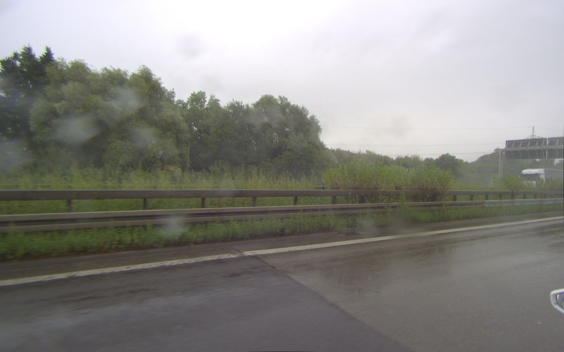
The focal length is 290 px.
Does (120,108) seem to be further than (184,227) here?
Yes

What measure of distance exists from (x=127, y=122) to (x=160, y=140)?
12.1ft

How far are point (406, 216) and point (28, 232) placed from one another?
10.1m

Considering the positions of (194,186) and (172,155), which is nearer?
(194,186)

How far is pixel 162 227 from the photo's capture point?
6262mm

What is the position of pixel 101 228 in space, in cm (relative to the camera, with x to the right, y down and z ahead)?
(-358, 94, 566)

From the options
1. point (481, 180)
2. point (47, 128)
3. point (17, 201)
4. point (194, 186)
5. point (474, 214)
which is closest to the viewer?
point (17, 201)

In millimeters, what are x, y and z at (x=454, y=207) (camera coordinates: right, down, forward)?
(6753, 1123, 11462)

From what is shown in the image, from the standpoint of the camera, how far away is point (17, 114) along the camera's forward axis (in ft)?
140

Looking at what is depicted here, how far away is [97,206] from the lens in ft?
21.8

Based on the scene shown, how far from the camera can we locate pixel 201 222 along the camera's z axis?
6678 mm

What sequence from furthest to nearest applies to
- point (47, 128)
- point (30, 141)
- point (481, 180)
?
point (30, 141), point (47, 128), point (481, 180)

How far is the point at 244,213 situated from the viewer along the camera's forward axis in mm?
7140

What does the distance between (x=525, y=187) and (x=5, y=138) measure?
57.6 m

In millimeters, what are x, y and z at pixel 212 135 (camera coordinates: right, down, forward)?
(-9038, -5145, 36531)

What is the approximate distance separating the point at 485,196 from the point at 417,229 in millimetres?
7378

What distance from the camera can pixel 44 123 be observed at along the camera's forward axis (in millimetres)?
30364

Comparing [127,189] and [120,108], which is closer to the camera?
[127,189]

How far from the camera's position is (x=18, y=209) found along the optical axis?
561 cm

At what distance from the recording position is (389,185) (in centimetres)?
1046

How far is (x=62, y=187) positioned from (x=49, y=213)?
1.46 metres

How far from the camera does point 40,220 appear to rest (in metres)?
5.27

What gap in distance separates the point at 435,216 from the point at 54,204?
1134 centimetres
